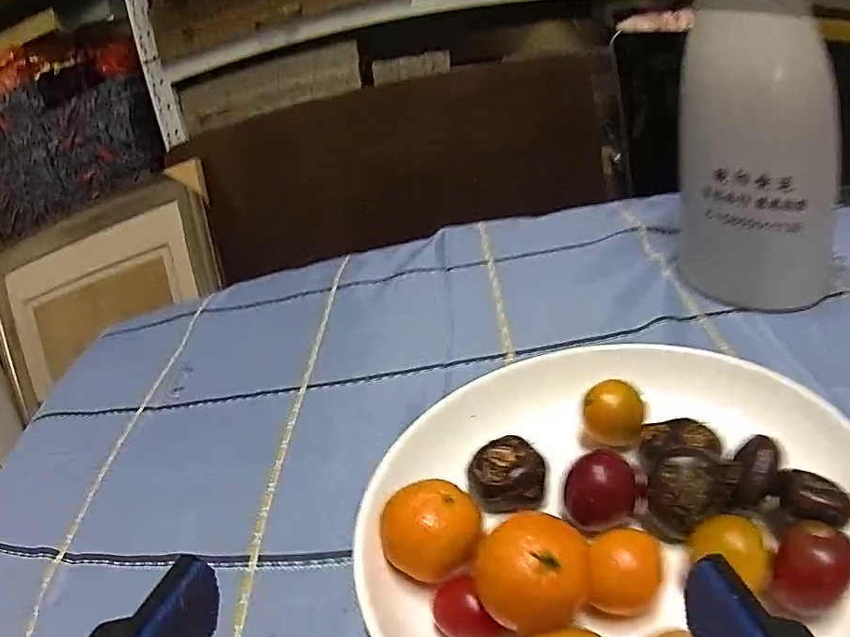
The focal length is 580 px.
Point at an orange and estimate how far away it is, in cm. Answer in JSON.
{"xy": [429, 523], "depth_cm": 23.5}
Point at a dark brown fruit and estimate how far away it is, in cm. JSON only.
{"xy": [506, 473], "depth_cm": 27.6}
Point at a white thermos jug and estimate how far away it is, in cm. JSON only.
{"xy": [761, 131], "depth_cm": 33.2}
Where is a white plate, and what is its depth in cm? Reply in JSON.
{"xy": [532, 397], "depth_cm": 33.1}
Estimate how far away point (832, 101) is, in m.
0.322
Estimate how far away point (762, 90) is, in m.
0.318
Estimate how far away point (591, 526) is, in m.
0.250
